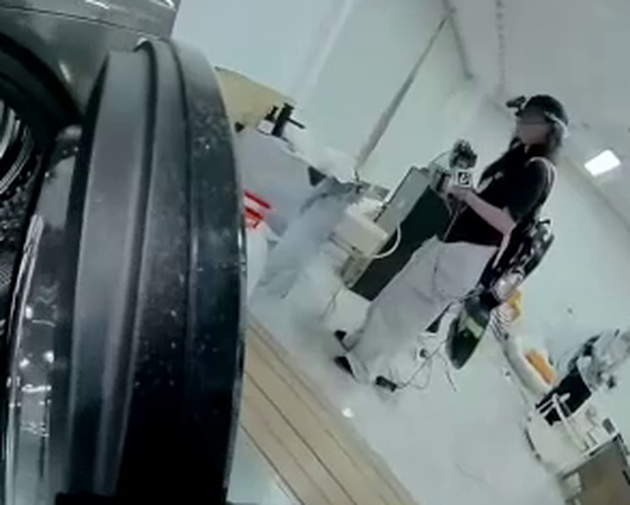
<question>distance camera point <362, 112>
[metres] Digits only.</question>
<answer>3.068</answer>
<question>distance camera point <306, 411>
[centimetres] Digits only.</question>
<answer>120.1</answer>
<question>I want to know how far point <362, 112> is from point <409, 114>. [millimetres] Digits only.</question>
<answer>1076</answer>
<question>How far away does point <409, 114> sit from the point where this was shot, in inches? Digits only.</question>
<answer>152.9</answer>
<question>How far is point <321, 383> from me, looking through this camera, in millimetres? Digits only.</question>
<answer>1588</answer>
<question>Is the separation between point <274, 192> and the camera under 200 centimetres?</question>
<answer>yes</answer>
